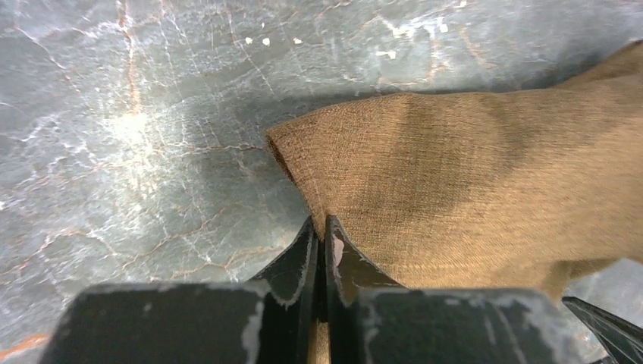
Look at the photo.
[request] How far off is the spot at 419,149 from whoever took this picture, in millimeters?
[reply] About 157 mm from the camera.
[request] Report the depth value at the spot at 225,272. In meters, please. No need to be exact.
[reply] 0.16 m, roughly.
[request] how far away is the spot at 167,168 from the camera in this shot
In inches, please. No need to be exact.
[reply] Roughly 6 in from the viewpoint.
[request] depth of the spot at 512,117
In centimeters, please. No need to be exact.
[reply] 16 cm.
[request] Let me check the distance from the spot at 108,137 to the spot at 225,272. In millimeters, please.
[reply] Around 81 mm.
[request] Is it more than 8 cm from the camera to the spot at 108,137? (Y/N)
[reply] Y
